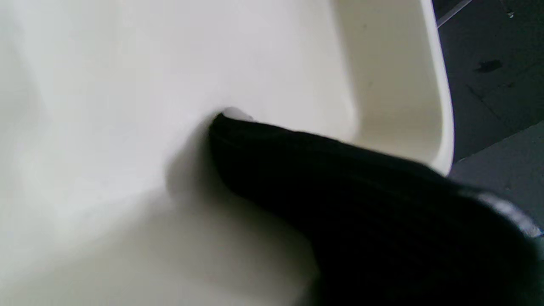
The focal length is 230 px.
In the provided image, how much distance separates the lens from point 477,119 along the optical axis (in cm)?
183.4

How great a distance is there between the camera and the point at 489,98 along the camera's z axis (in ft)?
5.83

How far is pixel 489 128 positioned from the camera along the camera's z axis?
5.899 ft

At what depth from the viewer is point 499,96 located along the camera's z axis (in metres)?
1.74

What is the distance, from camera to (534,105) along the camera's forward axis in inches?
64.24

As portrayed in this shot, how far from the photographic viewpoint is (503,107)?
68.33 inches
